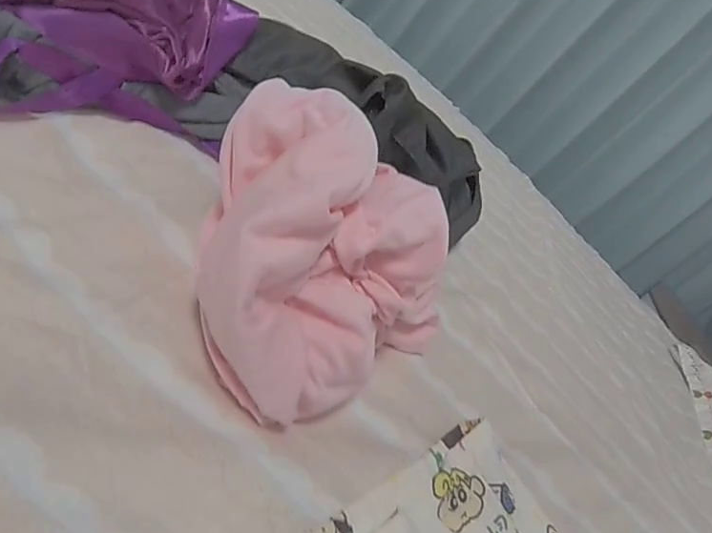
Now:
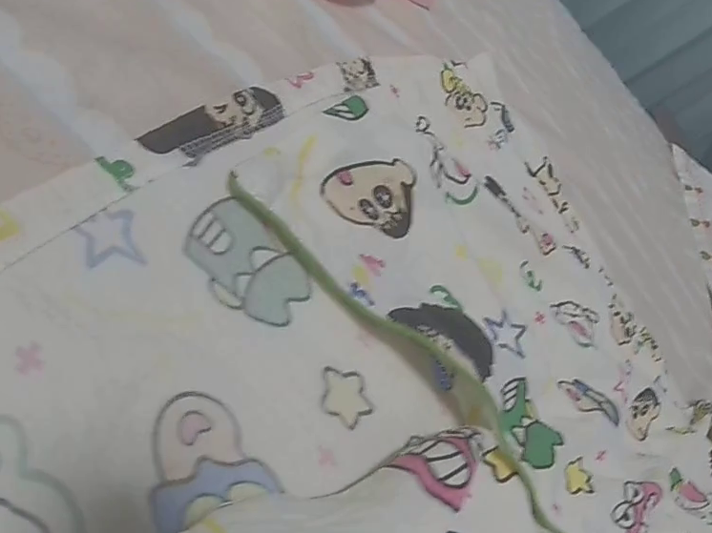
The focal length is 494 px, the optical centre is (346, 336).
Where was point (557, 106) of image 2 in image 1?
[560, 393]
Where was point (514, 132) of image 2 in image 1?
[515, 507]
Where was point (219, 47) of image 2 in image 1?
out of view
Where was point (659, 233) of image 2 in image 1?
[672, 485]
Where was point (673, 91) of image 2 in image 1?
[672, 269]
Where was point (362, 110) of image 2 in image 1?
out of view
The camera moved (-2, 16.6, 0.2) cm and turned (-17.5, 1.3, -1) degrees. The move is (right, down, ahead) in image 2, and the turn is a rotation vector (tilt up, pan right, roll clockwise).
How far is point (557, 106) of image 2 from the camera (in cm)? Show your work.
Same point in image 1: (560, 393)
Lens distortion: too large to triangulate
Estimated depth ~ 48.8 cm
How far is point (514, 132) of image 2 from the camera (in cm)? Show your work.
Same point in image 1: (515, 507)
Lens distortion: too large to triangulate
Estimated depth ~ 33.3 cm
